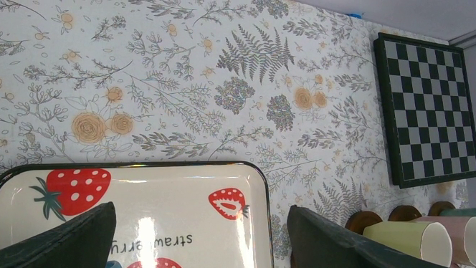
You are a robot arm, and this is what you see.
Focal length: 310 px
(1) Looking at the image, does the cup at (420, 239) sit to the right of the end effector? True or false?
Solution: true
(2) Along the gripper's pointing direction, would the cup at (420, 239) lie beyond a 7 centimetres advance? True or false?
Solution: true
